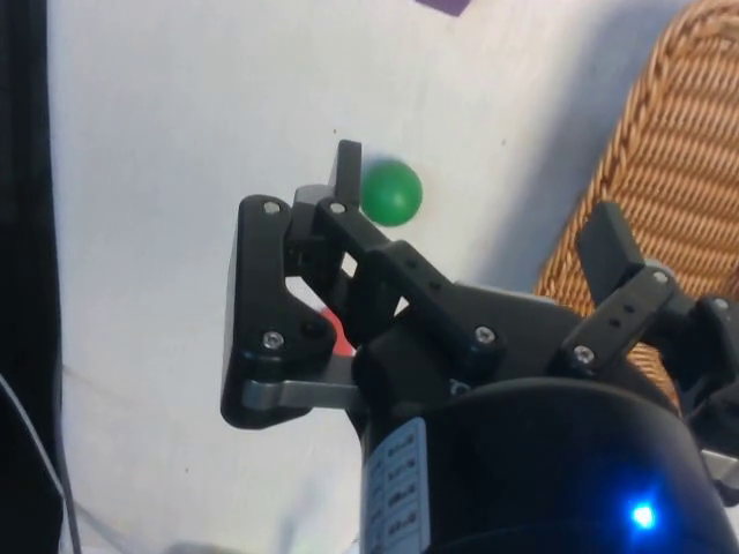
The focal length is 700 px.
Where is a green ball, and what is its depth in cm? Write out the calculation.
Position in the image: (393, 192)
Endpoints: (392, 158), (392, 226)
Size in pixels = 226 − 158 = 68 px
Physical size ≈ 4.6 cm
Distance = focal length × physical size / size in pixels = 700 × 4.6 / 68 = 47.4 cm
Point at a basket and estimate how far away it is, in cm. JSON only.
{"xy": [681, 139], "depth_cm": 45.7}
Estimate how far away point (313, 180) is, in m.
0.492
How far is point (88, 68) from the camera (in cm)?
44.2
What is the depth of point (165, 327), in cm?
58.4
